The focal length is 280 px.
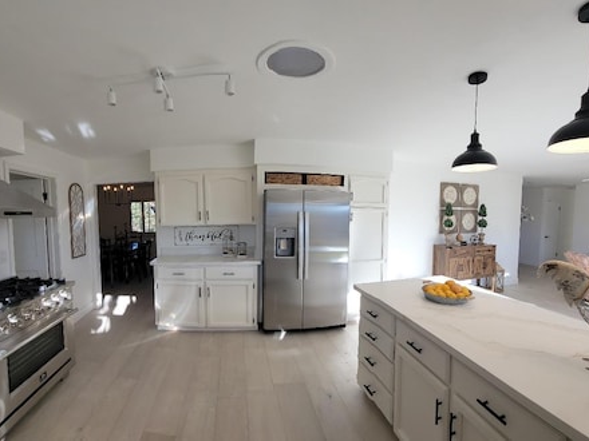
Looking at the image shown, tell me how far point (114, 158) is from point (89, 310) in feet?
7.40

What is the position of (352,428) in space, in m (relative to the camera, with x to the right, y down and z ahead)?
(0.39, 1.44, 1.97)

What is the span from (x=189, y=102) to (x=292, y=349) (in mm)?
2616

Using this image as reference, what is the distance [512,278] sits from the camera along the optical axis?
6141 mm

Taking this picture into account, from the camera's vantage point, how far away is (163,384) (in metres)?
2.32

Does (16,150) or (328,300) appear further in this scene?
(328,300)

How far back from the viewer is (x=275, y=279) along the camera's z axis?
10.8ft

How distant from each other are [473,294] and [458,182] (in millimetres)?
3908

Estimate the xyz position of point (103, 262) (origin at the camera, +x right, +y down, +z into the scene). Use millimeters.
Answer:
(-4092, 897, 5590)

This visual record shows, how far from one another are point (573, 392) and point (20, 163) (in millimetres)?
4404

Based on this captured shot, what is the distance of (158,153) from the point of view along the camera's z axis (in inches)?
137

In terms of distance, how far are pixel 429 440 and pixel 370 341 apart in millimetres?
685

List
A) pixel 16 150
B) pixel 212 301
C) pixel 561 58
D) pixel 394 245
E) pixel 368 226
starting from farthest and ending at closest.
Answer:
pixel 394 245 → pixel 368 226 → pixel 212 301 → pixel 16 150 → pixel 561 58

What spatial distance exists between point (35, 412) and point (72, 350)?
0.51 metres

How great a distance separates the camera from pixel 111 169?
3892 millimetres

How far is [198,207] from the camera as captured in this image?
3548 mm

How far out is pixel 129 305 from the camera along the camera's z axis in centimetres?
418

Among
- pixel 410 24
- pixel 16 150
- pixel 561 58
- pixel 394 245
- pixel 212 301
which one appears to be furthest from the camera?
pixel 394 245

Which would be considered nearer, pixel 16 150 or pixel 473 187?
pixel 16 150

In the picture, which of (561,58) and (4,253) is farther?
(4,253)

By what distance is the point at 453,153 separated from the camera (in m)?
4.18

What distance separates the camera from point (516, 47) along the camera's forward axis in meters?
1.61

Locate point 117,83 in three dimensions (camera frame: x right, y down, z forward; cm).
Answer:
(-122, -93, 179)
